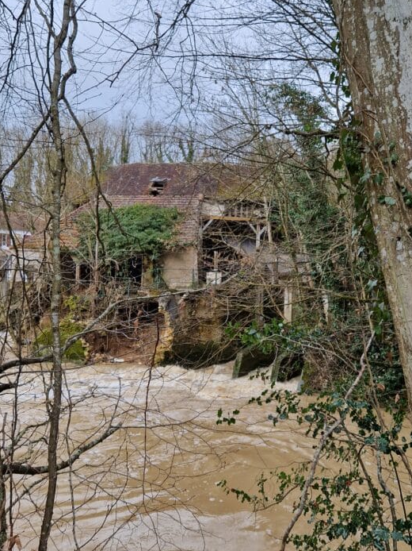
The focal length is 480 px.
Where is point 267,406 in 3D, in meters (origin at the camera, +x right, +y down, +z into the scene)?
(1.32, 2.81, 10.19)

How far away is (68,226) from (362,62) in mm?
5818

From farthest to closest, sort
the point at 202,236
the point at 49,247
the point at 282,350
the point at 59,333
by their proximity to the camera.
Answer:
1. the point at 202,236
2. the point at 282,350
3. the point at 49,247
4. the point at 59,333

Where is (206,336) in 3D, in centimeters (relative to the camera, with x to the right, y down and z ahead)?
(2, 182, 1436)

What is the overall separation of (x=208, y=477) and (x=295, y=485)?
3552mm

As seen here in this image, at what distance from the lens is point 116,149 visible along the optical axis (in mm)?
23320

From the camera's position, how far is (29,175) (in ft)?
26.4

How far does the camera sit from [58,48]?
257cm

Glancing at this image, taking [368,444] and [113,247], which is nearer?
[368,444]

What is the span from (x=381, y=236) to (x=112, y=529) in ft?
15.3

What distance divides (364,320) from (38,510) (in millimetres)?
2913

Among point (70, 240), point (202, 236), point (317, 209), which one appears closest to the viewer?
point (317, 209)

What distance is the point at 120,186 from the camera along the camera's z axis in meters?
20.3

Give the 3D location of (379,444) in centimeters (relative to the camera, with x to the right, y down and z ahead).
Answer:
(101, 98, 274)

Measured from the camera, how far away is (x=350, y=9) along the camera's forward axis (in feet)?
9.49

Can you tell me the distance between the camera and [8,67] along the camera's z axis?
300 cm

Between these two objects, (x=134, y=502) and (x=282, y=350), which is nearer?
(x=282, y=350)

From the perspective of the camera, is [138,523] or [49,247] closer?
[49,247]

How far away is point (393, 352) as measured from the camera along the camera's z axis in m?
3.96

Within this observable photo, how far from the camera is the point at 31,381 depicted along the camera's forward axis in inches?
114

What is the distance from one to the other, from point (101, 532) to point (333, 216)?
594cm

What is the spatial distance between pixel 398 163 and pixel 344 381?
1.99 metres

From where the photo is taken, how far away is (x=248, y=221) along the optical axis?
1178 cm
